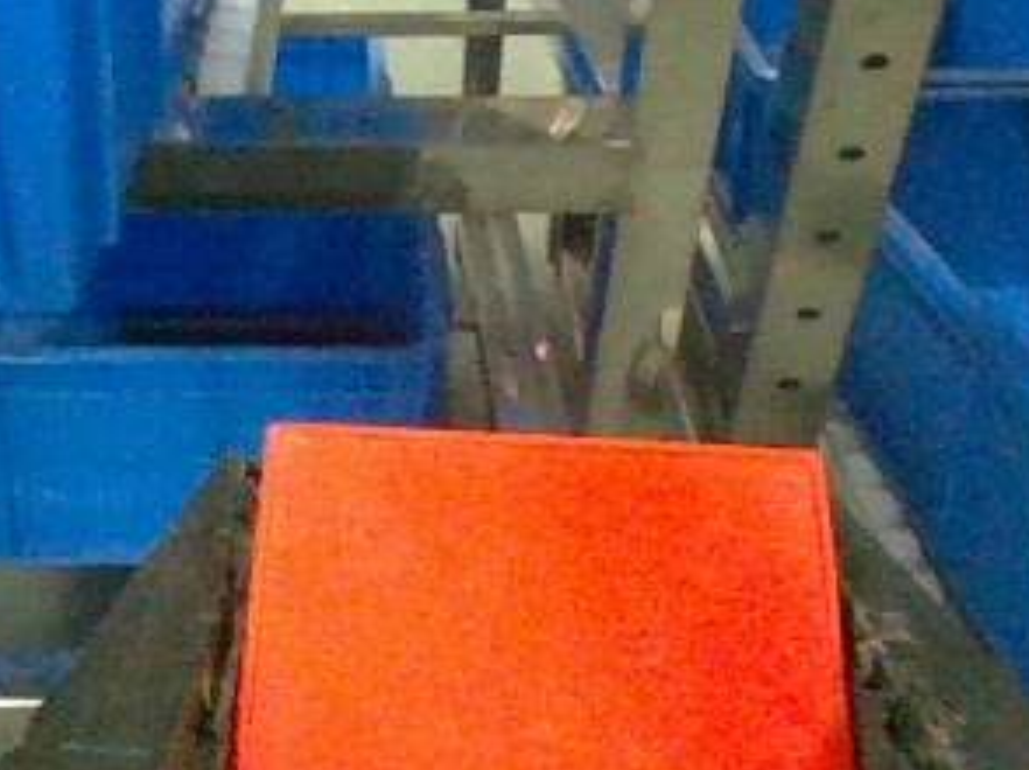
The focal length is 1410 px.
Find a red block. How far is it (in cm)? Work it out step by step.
Position in the image: (547, 740)
Opposite edges: (236, 715), (848, 715)
Apparent size = 848 - 236 = 612 px
True size ~ 3.4 cm
Distance = focal length * true size / apparent size = 1410 * 3.4 / 612 = 7.8 cm
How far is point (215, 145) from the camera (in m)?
0.599
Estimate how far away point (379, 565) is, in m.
0.082
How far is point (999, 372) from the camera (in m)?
0.732
